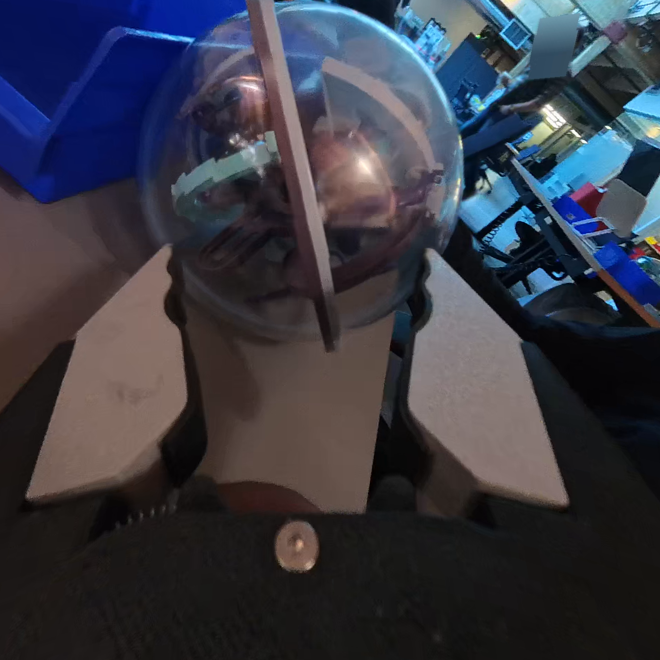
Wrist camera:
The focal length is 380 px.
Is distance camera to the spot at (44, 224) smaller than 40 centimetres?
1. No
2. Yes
2
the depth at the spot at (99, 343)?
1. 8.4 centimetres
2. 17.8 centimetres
1
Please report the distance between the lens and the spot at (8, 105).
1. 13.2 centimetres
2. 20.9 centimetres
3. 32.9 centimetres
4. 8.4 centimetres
1
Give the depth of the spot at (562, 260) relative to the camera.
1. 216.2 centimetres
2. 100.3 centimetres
1
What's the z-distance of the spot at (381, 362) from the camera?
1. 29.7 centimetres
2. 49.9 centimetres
1
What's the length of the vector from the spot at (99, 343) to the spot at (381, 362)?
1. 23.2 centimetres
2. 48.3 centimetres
1
